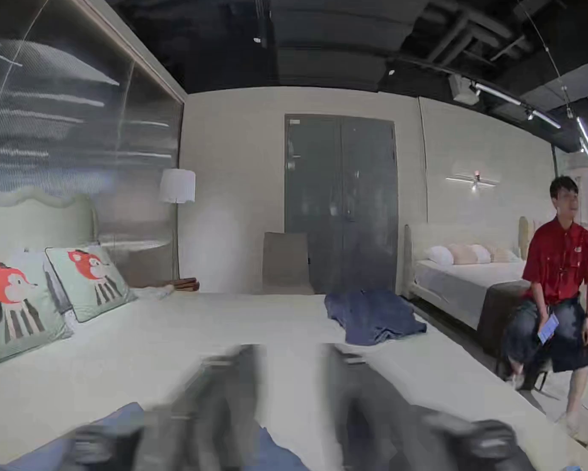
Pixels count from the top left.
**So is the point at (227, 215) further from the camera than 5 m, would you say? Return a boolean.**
False

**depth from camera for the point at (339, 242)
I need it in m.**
2.91 m.

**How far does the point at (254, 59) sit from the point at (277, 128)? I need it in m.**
1.17 m.

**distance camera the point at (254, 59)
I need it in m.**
2.78 m.

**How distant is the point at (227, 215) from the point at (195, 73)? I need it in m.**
2.18 m.

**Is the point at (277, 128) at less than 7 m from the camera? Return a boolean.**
True

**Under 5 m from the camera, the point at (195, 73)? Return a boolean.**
True

